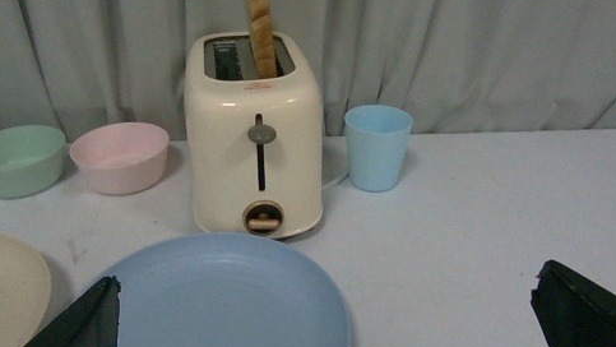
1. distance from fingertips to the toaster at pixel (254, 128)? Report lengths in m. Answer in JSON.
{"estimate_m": 0.335}
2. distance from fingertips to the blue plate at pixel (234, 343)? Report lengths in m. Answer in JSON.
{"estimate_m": 0.327}
